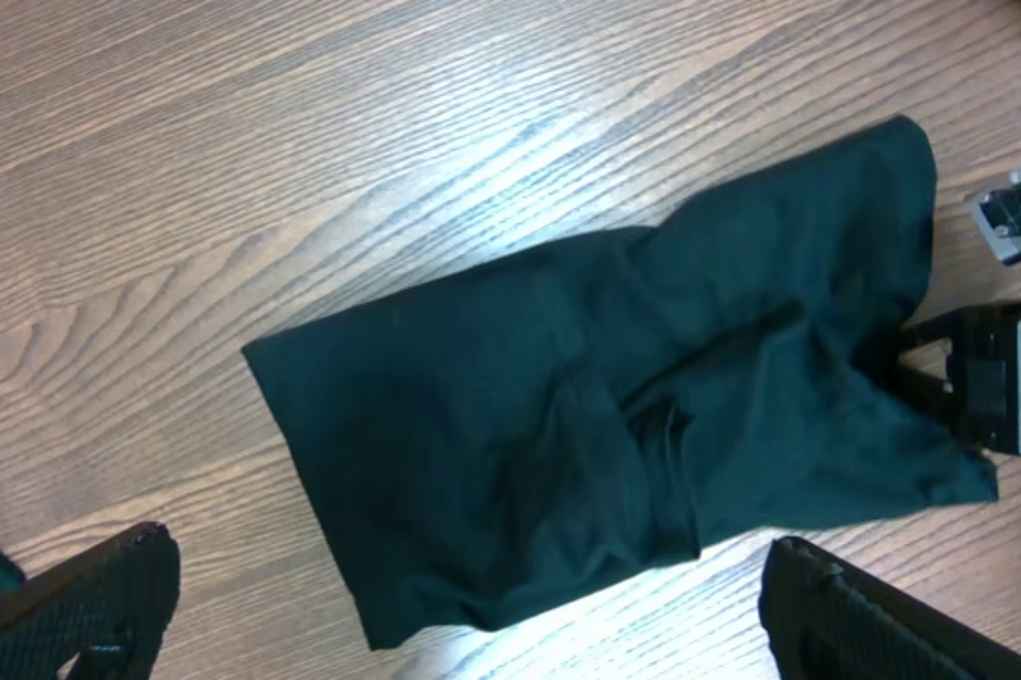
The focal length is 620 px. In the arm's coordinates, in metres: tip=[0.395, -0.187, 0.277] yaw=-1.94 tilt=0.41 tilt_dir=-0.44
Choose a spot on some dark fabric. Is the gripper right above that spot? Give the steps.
Dark fabric: at (596, 405)
Going straight down, the gripper lands at: (458, 374)
Error right in the picture ≈ 0.083 m
Error up in the picture ≈ -0.018 m
Picture right, in the arm's axes = (cos(yaw), sin(yaw)) = (cos(-1.94), sin(-1.94)) = (-0.361, -0.933)
Picture up, in the arm's axes = (-sin(yaw), cos(yaw)) = (0.933, -0.361)
Move = error right × picture right + error up × picture up = 0.083 × (-0.361, -0.933) + (-0.018) × (0.933, -0.361) = (-0.047, -0.071) m
New position = tip + move = (0.395, -0.187) + (-0.047, -0.071) = (0.348, -0.258) m
Length of the move = √((-0.047)² + (-0.071)²) = 0.085 m
Lined up (within 0.02 m)? 0.085 ≥ 0.02, so no
